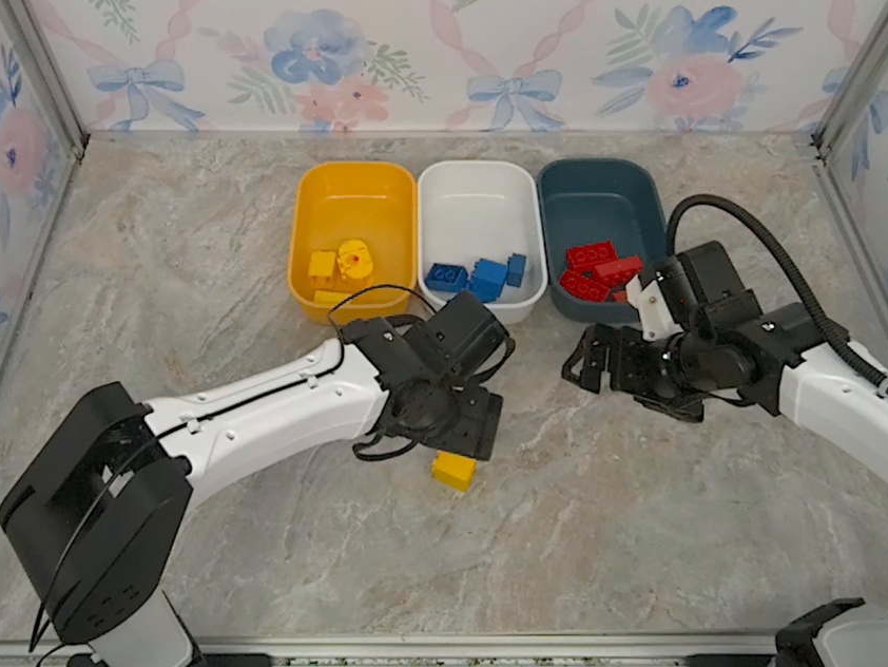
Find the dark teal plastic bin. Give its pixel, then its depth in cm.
(616, 203), 113.4 cm
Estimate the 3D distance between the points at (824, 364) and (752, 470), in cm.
39.4
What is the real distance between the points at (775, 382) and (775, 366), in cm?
1.4
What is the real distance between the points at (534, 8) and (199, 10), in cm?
46.5
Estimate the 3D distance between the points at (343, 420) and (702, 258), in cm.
33.7
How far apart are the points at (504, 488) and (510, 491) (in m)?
0.008
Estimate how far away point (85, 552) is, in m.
0.444
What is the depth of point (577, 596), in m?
0.819
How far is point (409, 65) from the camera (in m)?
1.176
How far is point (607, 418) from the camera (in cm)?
94.1
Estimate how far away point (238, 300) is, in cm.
104.3
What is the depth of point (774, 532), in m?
0.861
